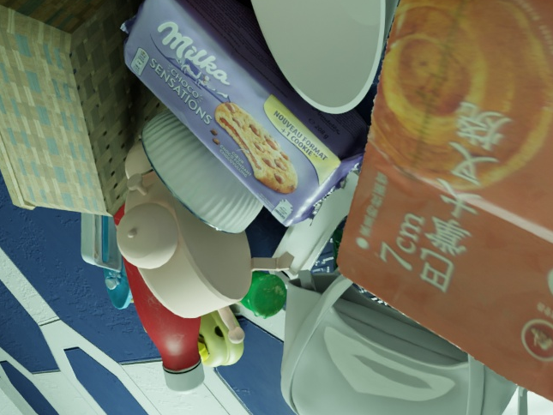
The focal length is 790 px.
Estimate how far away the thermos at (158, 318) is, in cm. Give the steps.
Opposite edges: (124, 259), (180, 391)
Actual size parallel to the image plane ≈ 15.1 cm
Size in the image = √((180 − 124)² + (391 − 259)²) = 143 px
Distance = focal length × actual size / size in the image = 790 × 15.1 / 143 = 83.4 cm
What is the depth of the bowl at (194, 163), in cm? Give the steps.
Opposite edges: (144, 125), (246, 228)
Actual size parallel to the image plane ≈ 11.7 cm
Size in the image = √((246 − 144)² + (228 − 125)²) = 145 px
Distance = focal length × actual size / size in the image = 790 × 11.7 / 145 = 63.7 cm
